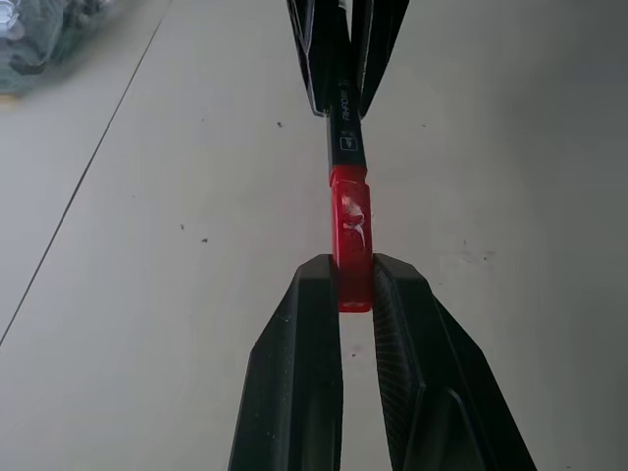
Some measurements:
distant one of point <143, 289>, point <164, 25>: Point <164, 25>.
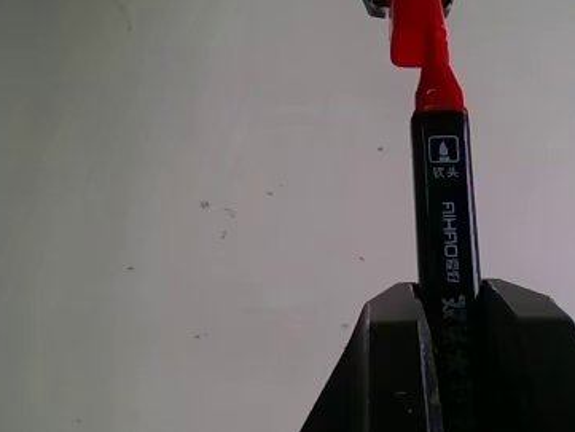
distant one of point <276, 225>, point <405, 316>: Point <276, 225>.
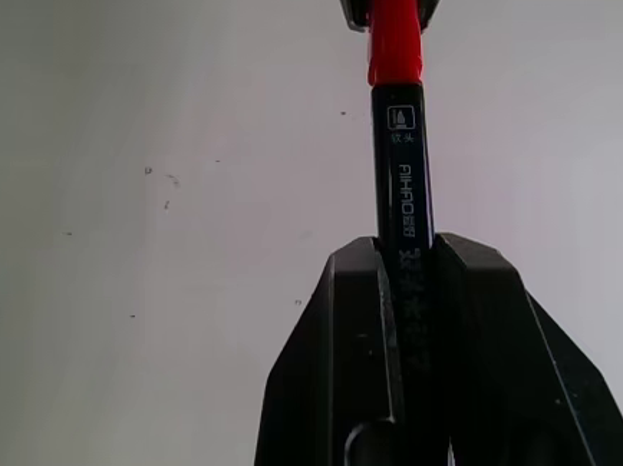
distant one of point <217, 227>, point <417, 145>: Point <217, 227>.
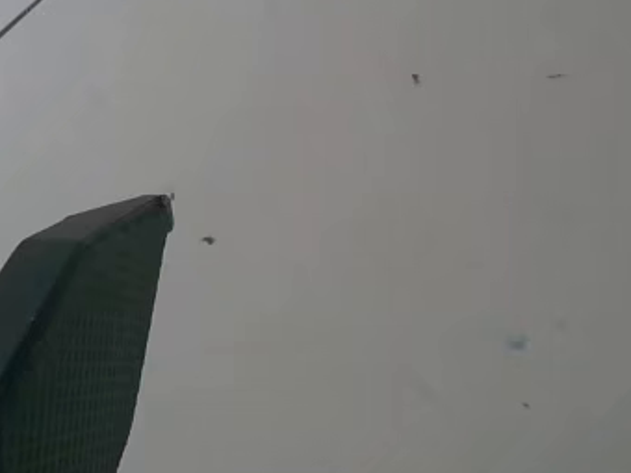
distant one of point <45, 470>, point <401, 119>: Point <401, 119>.
